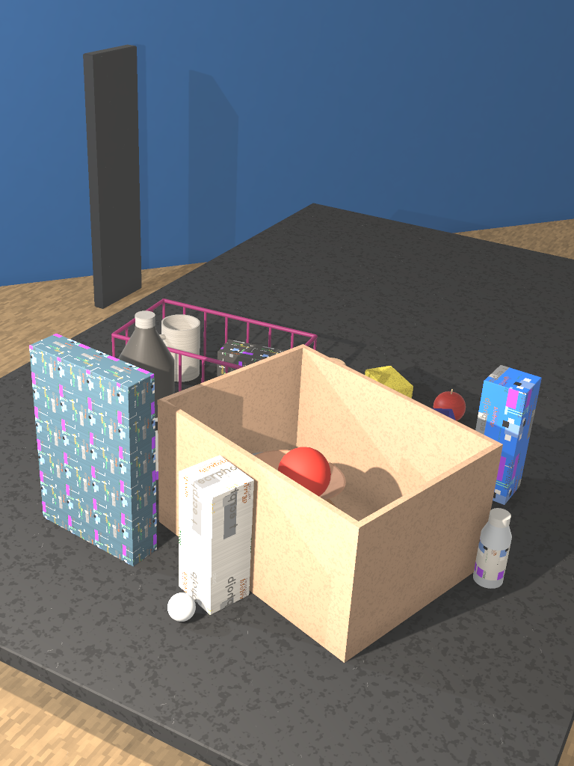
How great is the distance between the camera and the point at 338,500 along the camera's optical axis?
1591mm

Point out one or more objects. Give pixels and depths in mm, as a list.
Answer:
- ball (181, 607): 1305 mm

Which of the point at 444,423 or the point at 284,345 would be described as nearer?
the point at 444,423

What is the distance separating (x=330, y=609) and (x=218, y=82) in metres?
3.148

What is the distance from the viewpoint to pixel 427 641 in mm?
1317

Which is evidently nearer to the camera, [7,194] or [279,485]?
[279,485]

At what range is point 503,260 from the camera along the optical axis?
8.593ft

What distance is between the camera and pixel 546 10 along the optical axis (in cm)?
450.6

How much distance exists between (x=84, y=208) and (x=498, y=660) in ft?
10.229

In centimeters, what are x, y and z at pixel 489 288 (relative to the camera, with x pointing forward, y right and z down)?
(244.1, 51.0, -23.8)

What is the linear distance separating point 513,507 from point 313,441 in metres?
0.349

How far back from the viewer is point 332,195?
14.663ft

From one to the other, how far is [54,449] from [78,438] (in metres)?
0.065

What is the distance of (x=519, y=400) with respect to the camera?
1.520m

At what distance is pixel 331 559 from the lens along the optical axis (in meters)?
1.227

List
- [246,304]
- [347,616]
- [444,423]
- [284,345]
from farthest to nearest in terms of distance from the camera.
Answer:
[246,304]
[284,345]
[444,423]
[347,616]

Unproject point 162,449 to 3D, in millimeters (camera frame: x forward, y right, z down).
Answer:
(1447, -186, 99)

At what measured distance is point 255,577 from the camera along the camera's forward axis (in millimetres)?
1368
